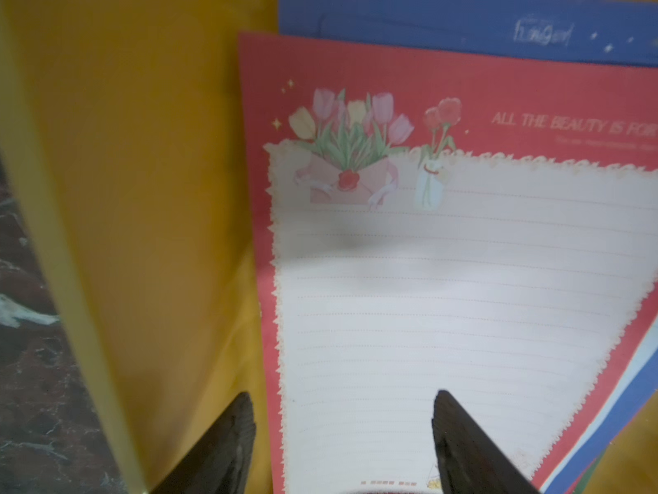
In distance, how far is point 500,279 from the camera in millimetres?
113

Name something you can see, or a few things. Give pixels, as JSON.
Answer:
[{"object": "tray floor", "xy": [243, 350]}]

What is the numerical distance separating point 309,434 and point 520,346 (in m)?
0.12

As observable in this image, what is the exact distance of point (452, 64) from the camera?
0.08 meters

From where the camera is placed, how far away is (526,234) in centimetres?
10.4

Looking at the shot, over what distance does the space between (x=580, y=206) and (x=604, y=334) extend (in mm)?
62

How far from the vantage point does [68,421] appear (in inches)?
7.55

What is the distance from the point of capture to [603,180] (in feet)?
0.30

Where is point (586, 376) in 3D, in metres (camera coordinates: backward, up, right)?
(-0.128, -0.059, 0.126)

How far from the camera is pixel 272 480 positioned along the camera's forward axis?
181mm

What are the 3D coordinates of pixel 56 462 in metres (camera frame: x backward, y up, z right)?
(-0.213, -0.147, -0.199)

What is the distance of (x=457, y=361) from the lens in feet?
0.44

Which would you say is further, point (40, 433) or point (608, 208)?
point (40, 433)

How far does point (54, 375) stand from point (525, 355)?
262mm

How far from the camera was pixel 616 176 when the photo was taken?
9.1 centimetres

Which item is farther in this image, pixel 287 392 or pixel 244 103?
pixel 287 392

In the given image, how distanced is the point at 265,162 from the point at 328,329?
0.247ft
